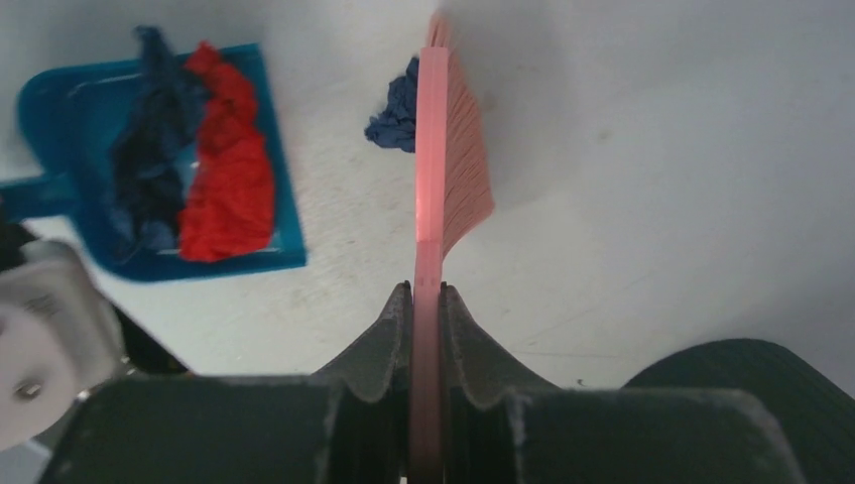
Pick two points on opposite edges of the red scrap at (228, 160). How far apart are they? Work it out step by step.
Real size ≈ 10.3 cm
Endpoints: (224, 258), (232, 66)
Size in pixels = sqrt((232 - 224)^2 + (258 - 66)^2) = 192 px
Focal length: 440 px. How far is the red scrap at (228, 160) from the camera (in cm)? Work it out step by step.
Depth = focal length * real size / size in pixels = 440 * 10.3 / 192 = 23.6 cm
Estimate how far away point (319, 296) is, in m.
0.289
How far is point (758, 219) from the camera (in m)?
0.280
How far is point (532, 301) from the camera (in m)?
0.303
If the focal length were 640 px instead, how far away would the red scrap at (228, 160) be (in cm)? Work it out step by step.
Depth = focal length * real size / size in pixels = 640 * 10.3 / 192 = 34.3 cm
